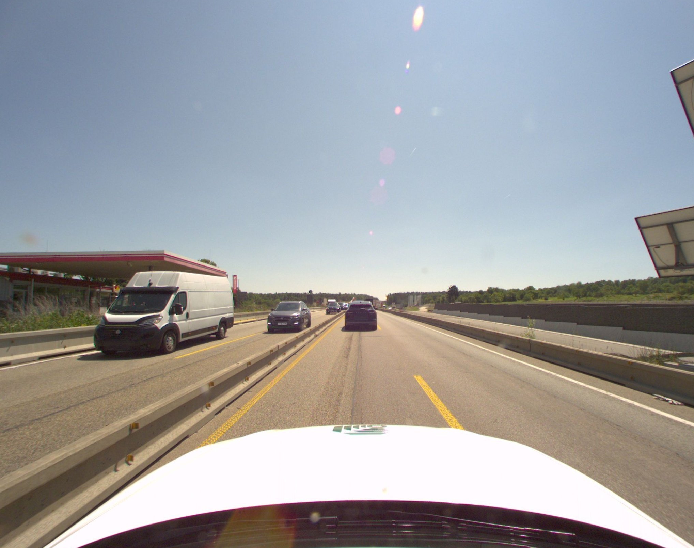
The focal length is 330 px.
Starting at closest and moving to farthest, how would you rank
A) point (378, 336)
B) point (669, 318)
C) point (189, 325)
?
point (189, 325), point (378, 336), point (669, 318)

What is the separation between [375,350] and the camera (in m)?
10.3

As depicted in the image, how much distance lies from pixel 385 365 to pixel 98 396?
556cm

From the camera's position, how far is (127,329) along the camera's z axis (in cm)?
997

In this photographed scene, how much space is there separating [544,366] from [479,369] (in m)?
1.96

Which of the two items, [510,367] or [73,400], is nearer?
[73,400]

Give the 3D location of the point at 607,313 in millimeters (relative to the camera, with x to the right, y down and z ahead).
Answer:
(39131, 5941, 48264)

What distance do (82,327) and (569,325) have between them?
2621 inches

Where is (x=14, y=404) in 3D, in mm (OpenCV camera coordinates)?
(-5142, 2008, 5103)

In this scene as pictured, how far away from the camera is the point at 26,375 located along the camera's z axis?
7.31 meters

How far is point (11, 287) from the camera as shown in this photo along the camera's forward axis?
29134 mm

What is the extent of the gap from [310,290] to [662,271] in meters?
63.1

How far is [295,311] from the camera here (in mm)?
18191

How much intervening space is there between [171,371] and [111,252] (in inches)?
998

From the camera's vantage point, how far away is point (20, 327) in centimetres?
998

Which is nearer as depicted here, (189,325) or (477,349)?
(477,349)

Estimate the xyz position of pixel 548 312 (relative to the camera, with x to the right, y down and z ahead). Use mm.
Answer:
(40081, 7581, 64041)

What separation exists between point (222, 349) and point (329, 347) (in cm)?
359

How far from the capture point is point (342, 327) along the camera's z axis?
19807 millimetres

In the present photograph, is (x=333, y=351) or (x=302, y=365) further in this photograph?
(x=333, y=351)

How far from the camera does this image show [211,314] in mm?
13284

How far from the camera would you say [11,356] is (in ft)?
28.5

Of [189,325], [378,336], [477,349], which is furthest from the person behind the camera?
[378,336]
